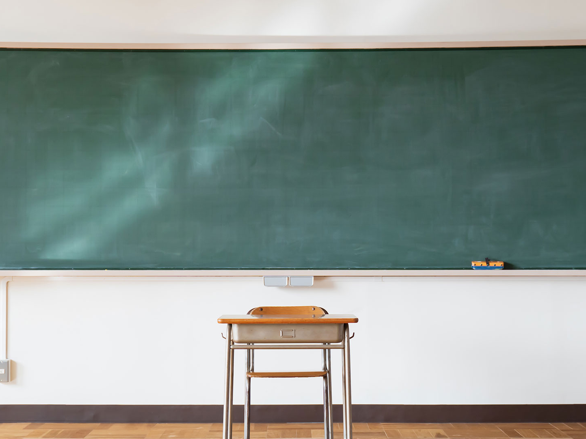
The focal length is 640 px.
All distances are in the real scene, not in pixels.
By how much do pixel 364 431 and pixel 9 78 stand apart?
10.1 feet

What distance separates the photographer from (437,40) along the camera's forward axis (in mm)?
4067

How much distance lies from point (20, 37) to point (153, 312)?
1935 mm

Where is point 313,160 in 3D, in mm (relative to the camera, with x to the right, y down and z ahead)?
(129, -366, 4008)

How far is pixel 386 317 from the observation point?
4.04m

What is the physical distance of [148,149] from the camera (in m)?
3.99

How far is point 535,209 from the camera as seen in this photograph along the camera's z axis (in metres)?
3.99

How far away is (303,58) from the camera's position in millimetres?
4031

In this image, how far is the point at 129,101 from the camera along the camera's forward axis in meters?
4.01

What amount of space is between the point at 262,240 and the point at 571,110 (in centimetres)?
210

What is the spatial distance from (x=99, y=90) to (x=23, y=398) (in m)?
2.00

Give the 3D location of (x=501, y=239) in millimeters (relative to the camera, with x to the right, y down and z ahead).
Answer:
(1298, 126, 3992)

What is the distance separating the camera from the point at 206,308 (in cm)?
404

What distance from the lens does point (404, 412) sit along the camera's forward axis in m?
4.01

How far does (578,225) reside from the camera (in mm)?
3992

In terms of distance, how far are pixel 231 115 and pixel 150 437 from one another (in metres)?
1.99

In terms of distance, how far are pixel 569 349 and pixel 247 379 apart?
211 cm

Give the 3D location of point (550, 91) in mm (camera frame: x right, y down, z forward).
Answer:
(1608, -802, 4029)
